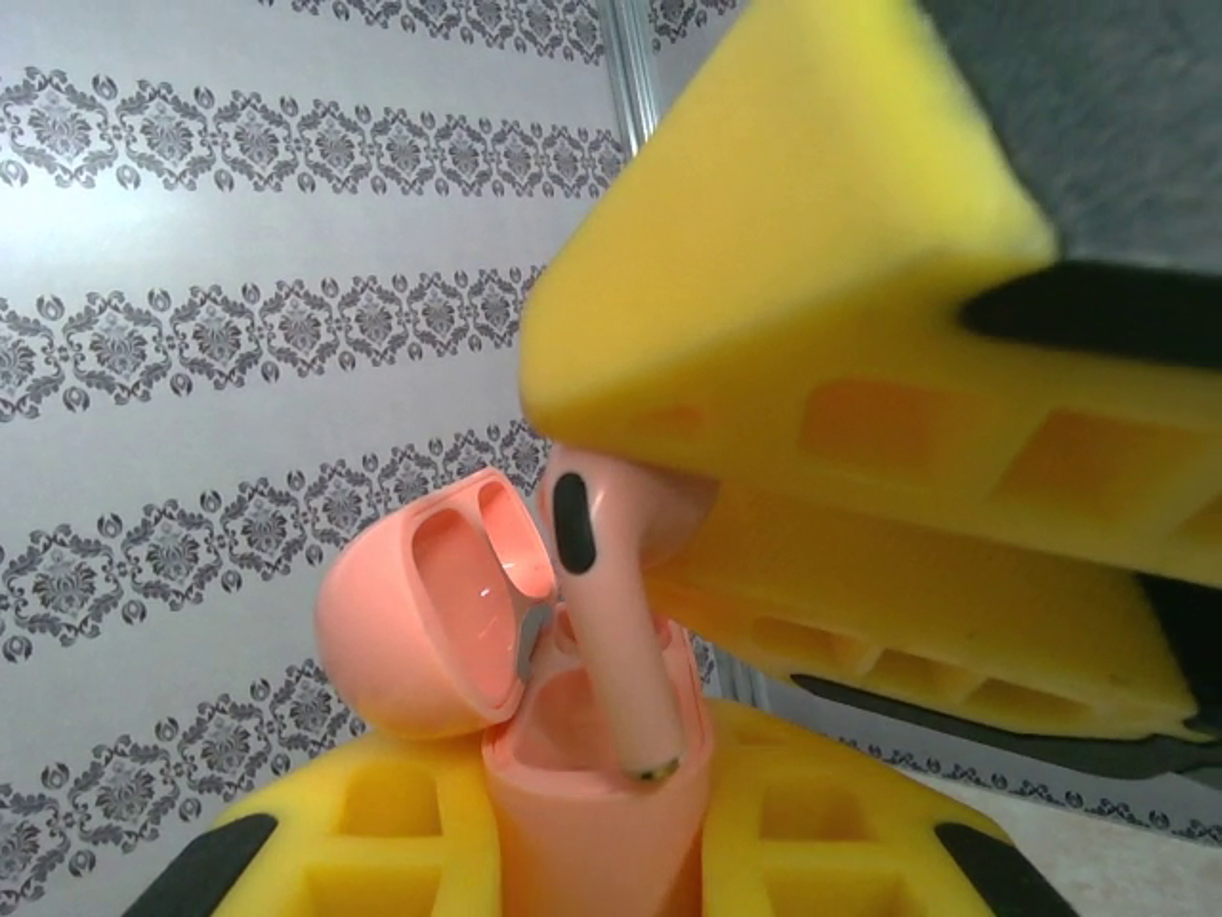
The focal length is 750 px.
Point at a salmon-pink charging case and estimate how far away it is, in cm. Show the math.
Location: (426, 600)
Endpoints: (389, 516), (492, 723)
Span in pixels = √((492 - 389)² + (723 - 516)²) = 231 px
Real span ≈ 2.0 cm
Depth = focal length × real span / span in pixels = 750 × 2.0 / 231 = 6.5 cm
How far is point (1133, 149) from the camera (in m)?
0.035
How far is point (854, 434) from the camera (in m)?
0.051
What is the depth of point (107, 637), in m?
0.456
